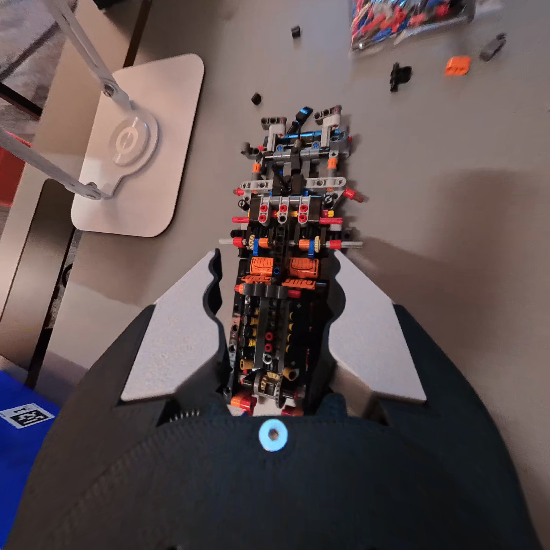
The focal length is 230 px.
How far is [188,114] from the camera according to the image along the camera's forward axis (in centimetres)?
26.4

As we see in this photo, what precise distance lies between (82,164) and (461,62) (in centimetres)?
43.2

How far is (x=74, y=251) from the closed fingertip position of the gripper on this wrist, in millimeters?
307

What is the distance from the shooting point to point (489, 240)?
0.534ft

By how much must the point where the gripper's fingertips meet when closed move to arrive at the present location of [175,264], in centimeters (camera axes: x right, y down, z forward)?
(-10.6, 0.5, 9.4)

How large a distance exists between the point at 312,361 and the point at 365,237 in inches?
4.22

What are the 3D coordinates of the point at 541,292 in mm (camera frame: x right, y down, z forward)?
(173, 11, 150)

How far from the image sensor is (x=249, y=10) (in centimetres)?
26.2

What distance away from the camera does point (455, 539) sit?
1.45 inches

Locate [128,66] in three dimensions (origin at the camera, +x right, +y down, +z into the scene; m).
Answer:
(-0.201, -0.285, 0.316)

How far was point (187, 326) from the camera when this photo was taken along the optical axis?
0.264 ft

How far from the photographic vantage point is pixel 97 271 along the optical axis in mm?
280

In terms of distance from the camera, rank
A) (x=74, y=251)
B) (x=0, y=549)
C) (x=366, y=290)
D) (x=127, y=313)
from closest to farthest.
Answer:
(x=366, y=290), (x=0, y=549), (x=127, y=313), (x=74, y=251)

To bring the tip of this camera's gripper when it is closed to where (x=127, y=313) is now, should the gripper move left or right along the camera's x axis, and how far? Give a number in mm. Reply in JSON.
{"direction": "left", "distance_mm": 165}

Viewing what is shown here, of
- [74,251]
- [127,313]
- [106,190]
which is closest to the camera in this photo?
[127,313]

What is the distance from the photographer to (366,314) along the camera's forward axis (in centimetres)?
8.5

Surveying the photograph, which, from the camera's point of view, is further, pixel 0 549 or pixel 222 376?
pixel 0 549

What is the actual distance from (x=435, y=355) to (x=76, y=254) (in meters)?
0.380

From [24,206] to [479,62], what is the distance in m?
0.566

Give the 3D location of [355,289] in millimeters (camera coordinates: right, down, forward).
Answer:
(34, 6, 98)

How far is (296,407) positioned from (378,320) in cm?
12.3

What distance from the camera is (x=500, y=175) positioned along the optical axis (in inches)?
6.54

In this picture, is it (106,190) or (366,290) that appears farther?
(106,190)

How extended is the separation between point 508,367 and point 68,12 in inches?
18.19

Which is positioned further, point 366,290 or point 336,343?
point 366,290

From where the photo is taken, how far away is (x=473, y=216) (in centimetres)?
16.8

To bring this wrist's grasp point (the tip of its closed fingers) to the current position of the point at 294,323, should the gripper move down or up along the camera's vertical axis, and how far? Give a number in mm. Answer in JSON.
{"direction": "down", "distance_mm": 49}
